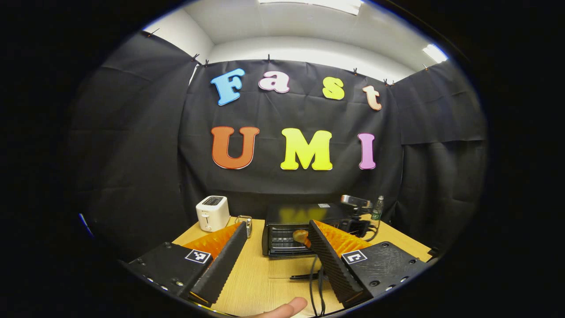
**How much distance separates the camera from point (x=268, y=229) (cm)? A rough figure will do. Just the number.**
39

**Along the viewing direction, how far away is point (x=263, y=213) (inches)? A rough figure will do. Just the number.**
31

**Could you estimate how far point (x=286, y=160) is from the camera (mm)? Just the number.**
826

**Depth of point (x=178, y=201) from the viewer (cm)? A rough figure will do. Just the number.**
69

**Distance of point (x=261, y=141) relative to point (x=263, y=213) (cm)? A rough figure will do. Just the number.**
49

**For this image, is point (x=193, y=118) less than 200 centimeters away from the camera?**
yes

